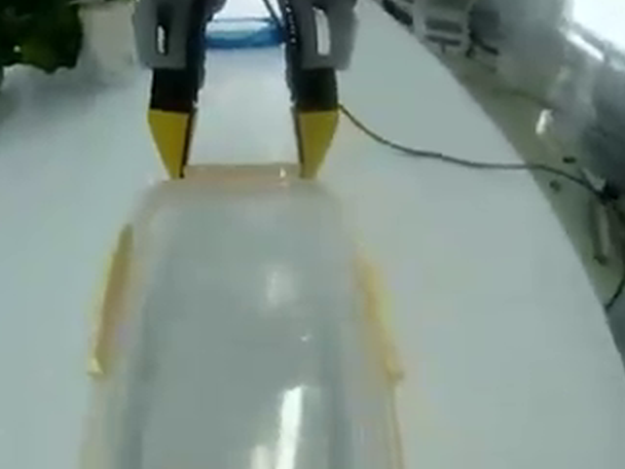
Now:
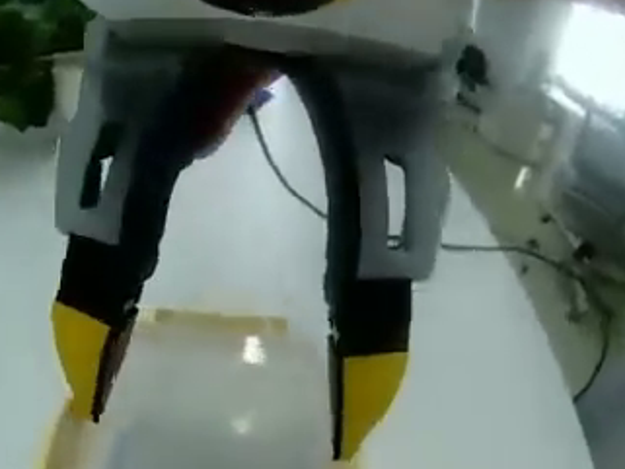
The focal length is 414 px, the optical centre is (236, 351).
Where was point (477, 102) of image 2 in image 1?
[494, 44]
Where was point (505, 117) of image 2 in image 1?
[523, 58]
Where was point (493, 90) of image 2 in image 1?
[509, 31]
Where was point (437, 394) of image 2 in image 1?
[475, 288]
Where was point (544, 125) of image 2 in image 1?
[562, 67]
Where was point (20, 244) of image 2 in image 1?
[61, 171]
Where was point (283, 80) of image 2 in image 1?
hidden
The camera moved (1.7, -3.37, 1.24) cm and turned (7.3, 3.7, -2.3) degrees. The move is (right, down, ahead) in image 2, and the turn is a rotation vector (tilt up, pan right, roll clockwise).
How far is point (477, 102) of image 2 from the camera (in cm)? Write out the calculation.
Match in image 1: (494, 44)
Lens distortion: too large to triangulate
Depth ≈ 265.3 cm
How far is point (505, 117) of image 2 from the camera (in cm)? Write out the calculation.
Match in image 1: (523, 58)
Lens distortion: too large to triangulate
Depth ≈ 251.5 cm
